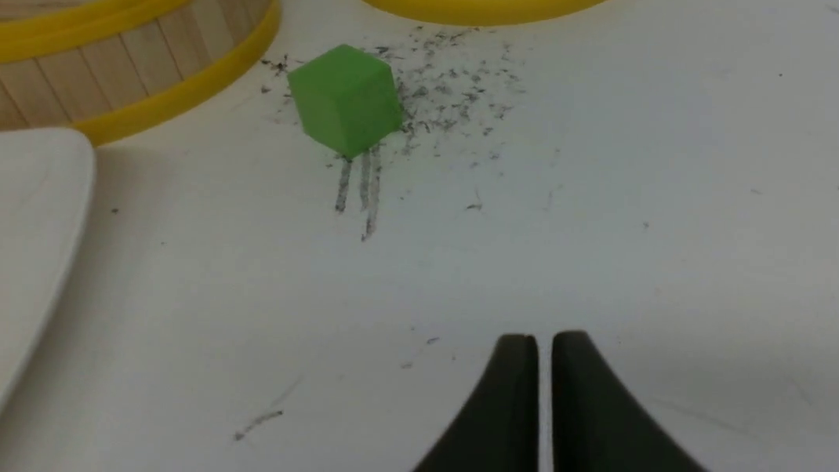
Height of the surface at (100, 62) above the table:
4.1 centimeters.
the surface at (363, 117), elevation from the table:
1.8 centimeters.
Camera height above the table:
21.4 centimeters.
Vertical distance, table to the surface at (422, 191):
0.0 centimeters.
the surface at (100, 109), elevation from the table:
1.8 centimeters.
